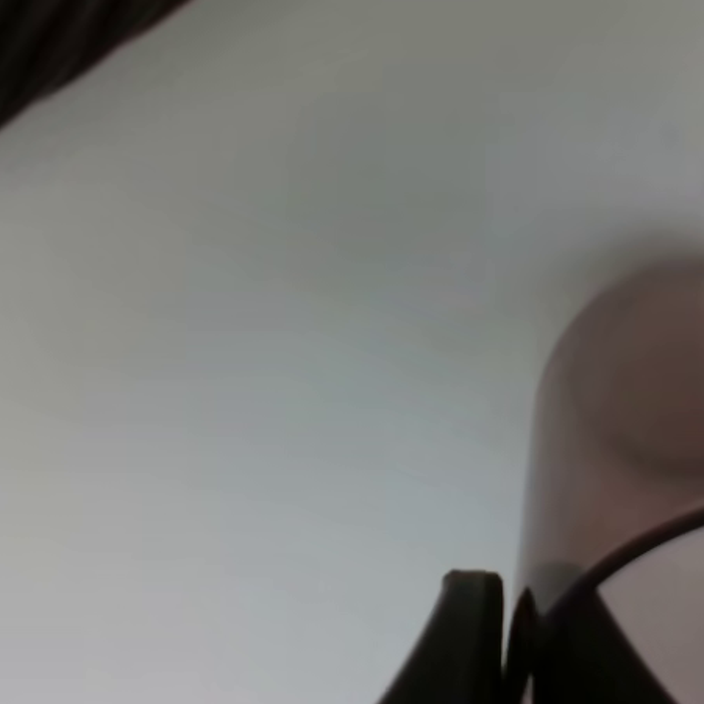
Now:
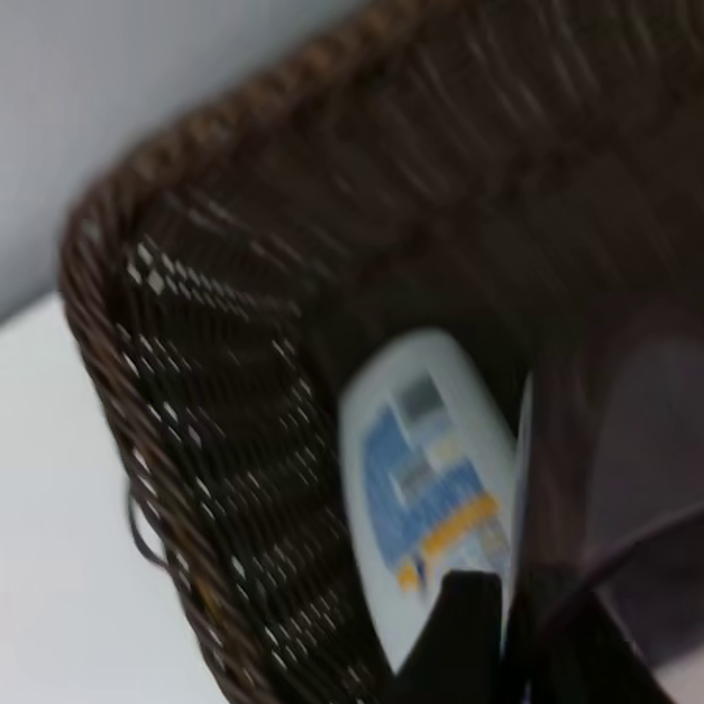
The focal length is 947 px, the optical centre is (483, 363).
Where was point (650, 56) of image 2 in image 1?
out of view
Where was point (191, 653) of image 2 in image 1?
out of view
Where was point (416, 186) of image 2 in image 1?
out of view
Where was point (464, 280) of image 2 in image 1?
out of view
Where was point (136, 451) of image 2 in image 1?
out of view
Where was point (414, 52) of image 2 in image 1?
out of view
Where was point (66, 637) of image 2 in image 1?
out of view
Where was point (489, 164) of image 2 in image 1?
out of view
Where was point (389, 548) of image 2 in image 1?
out of view
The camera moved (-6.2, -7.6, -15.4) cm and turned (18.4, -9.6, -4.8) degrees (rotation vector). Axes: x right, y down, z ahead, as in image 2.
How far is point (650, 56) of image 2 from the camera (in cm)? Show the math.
Same point in image 1: out of view, so can't triangulate
Estimated depth ≈ 32.2 cm
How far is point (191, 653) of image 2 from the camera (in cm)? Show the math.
Same point in image 1: out of view, so can't triangulate
Estimated depth ≈ 38.2 cm
